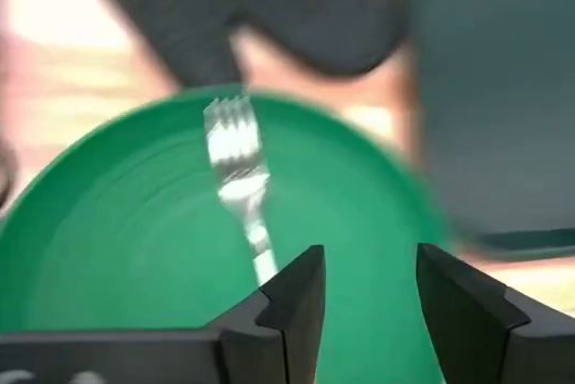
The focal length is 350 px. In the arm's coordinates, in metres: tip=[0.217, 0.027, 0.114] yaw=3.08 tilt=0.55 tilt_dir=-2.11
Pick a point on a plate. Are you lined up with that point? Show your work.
Plate: pixel (119, 254)
Spot straight below the gripper: (300, 253)
Gap right in the picture ≈ -0.109 m
Gap up in the picture ≈ 0.000 m
Picture right, in the arm's axes = (cos(yaw), sin(yaw)) = (cos(3.08), sin(3.08)) = (-0.998, 0.062)
Picture up, in the arm's axes = (-sin(yaw), cos(yaw)) = (-0.062, -0.998)
Move = gap right × picture right + gap up × picture up = -0.109 × (-0.998, 0.062) + 0.000 × (-0.062, -0.998) = (0.109, -0.007) m
New position = tip + move = (0.217, 0.027) + (0.109, -0.007) = (0.326, 0.020) m
Distance to move = √(0.109² + (-0.007)²) = 0.109 m
Lined up (within 0.02 m)? 0.109 ≥ 0.02, so no
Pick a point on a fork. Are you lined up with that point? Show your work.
Fork: pixel (232, 131)
Spot straight below the gripper: (300, 253)
Gap right in the picture ≈ -0.047 m
Gap up in the picture ≈ 0.080 m
Picture right, in the arm's axes = (cos(yaw), sin(yaw)) = (cos(3.08), sin(3.08)) = (-0.998, 0.062)
Picture up, in the arm's axes = (-sin(yaw), cos(yaw)) = (-0.062, -0.998)
Move = gap right × picture right + gap up × picture up = -0.047 × (-0.998, 0.062) + 0.080 × (-0.062, -0.998) = (0.042, -0.083) m
New position = tip + move = (0.217, 0.027) + (0.042, -0.083) = (0.259, -0.056) m
Distance to move = √(0.042² + (-0.083)²) = 0.093 m
Lined up (within 0.02 m)? 0.093 ≥ 0.02, so no
